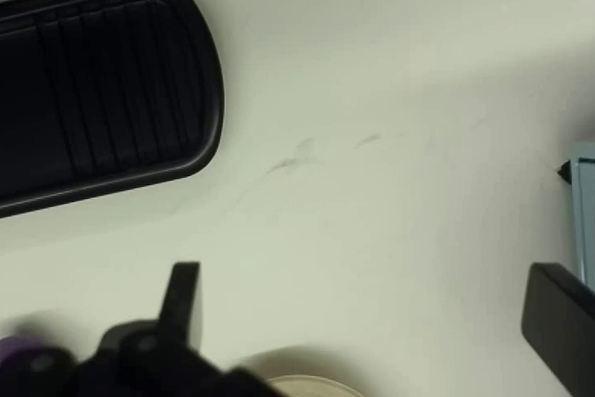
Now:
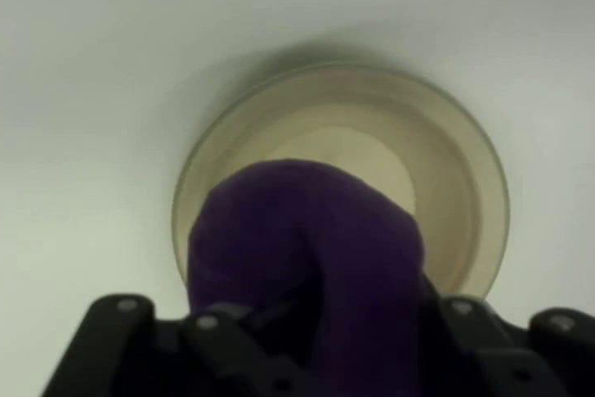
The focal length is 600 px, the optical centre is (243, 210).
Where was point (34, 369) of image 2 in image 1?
out of view
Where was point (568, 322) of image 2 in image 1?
on the gripper
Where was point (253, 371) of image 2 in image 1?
on the gripper
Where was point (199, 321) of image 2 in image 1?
on the gripper
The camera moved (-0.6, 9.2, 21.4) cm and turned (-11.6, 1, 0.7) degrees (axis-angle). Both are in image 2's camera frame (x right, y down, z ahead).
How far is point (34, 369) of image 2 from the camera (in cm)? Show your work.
Same point in image 1: out of view, so can't triangulate
Depth ≈ 35.2 cm
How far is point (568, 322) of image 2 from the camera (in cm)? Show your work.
Same point in image 1: it moves with the camera, so can't triangulate
Depth ≈ 11.9 cm
